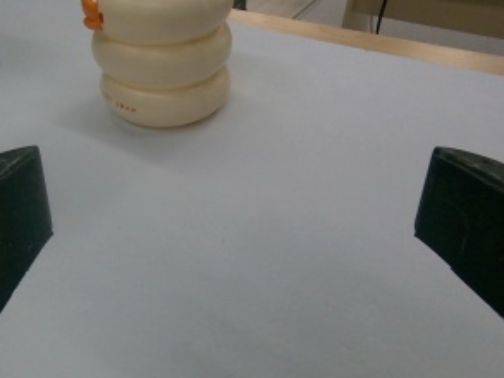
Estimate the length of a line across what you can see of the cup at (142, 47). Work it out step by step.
Real size ≈ 9.6 cm
Edge pixels: (92, 47), (231, 47)
Apparent size = 231 − 92 = 139 px
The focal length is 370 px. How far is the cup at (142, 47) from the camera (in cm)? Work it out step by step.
Depth = focal length × real size ÷ apparent size = 370 × 9.6 ÷ 139 = 25.6 cm
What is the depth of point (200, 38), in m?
0.244
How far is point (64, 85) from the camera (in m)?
0.343
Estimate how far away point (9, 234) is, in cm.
7.4
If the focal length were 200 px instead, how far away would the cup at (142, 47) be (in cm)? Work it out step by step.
Depth = focal length × real size ÷ apparent size = 200 × 9.6 ÷ 139 = 13.8 cm
